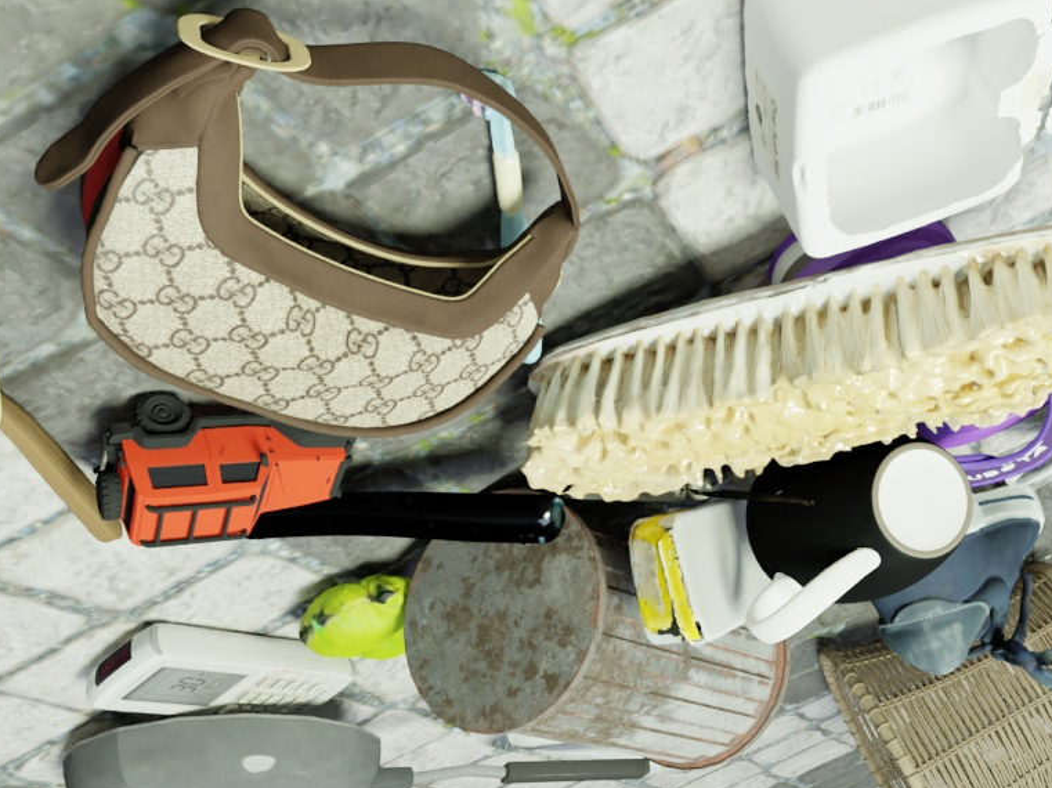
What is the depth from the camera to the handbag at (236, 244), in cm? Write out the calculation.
Edge pixels: (35, 182), (569, 182)
True span across the line of sight ≈ 17.3 cm
Span in the image = 569 - 35 = 534 px
Focal length ≈ 1270 px
Depth = focal length · true span / span in the image = 1270 · 17.3 / 534 = 41.1 cm
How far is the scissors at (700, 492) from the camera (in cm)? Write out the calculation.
Edge pixels: (609, 501), (815, 503)
True span across the line of sight ≈ 9.9 cm
Span in the image = √((815 - 609)² + (503 - 501)²) = 206 px
Depth = focal length · true span / span in the image = 1270 · 9.9 / 206 = 61.0 cm
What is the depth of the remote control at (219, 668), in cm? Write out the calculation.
Edge pixels: (98, 663), (351, 681)
True span across the line of sight ≈ 13.8 cm
Span in the image = √((351 - 98)² + (681 - 663)²) = 254 px
Depth = focal length · true span / span in the image = 1270 · 13.8 / 254 = 69.0 cm
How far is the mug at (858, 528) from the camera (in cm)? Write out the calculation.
Edge pixels: (747, 611), (971, 517)
True span across the line of sight ≈ 11.3 cm
Span in the image = √((971 - 747)² + (611 - 517)²) = 243 px
Depth = focal length · true span / span in the image = 1270 · 11.3 / 243 = 59.1 cm
